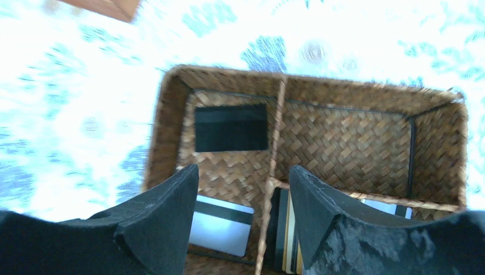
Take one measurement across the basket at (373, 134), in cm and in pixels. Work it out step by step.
Actual span ≈ 26.1 cm
Opposite edges: (147, 166), (464, 193)
Apparent span = √((464 - 147)² + (193 - 166)²) = 318 px
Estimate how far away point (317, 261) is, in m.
0.089
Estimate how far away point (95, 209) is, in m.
0.295
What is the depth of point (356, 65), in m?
0.285
